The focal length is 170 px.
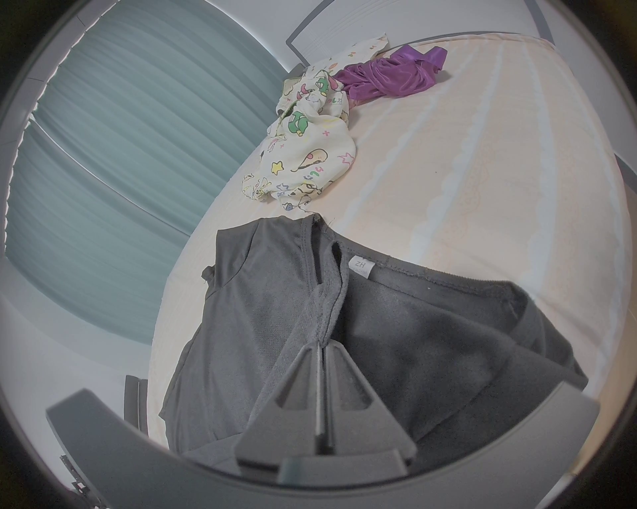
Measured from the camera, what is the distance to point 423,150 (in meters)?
0.146

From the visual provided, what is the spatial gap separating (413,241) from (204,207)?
1661 mm

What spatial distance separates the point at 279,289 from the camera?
172mm

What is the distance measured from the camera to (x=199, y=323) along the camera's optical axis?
0.287 metres

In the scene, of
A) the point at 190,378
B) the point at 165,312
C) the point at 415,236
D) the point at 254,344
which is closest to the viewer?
the point at 415,236

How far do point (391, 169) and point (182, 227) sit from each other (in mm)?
1709

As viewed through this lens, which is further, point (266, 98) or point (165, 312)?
point (266, 98)

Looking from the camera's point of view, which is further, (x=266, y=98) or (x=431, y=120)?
(x=266, y=98)

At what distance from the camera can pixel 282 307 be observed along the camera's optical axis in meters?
0.158

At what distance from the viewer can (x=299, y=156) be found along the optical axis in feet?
0.716

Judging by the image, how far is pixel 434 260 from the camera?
101 millimetres

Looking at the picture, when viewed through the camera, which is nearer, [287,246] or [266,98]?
[287,246]

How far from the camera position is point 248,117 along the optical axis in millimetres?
1165

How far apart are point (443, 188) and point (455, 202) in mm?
18

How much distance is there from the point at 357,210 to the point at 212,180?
5.110ft

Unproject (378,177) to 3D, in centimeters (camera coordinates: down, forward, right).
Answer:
(-8.2, 16.9, 6.4)

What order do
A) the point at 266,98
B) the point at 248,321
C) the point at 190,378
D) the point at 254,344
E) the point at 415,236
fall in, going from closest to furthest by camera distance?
the point at 415,236 < the point at 254,344 < the point at 248,321 < the point at 190,378 < the point at 266,98

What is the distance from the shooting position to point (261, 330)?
0.156m

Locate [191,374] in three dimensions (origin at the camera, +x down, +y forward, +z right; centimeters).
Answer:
(19.6, 20.5, -20.8)

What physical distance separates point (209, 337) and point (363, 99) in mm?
526

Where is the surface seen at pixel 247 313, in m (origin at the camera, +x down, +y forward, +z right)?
(0.068, 0.181, -0.080)

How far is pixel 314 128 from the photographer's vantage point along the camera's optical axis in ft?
0.647

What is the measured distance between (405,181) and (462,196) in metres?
0.055
